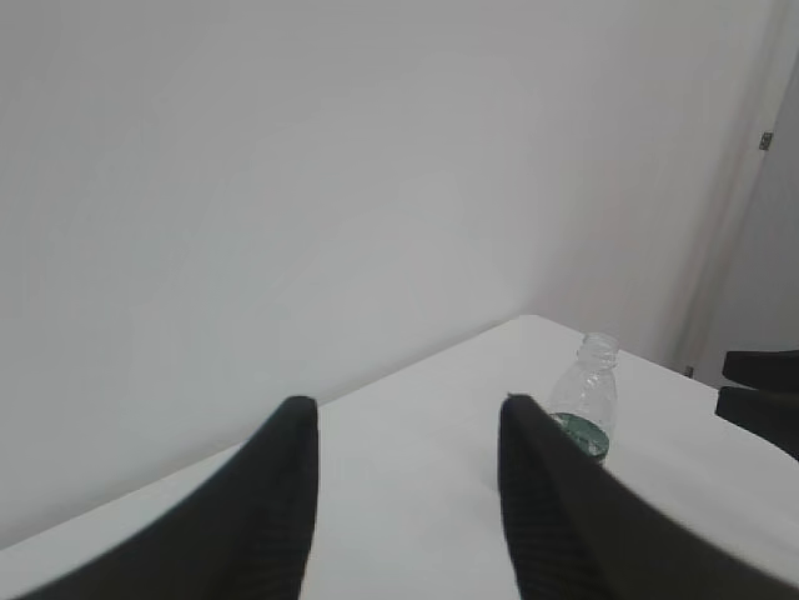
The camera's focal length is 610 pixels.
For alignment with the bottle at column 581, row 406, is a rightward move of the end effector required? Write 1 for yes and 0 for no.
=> 1
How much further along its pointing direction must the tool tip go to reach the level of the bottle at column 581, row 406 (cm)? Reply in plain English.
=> The axial distance from the jaws to the bottle at column 581, row 406 is 33.9 centimeters.
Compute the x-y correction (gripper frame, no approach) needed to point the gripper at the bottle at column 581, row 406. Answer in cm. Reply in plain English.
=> The alignment correction needed for the bottle at column 581, row 406 in the gripper's own frame is 14.6 centimeters to the right and 20.9 centimeters down.
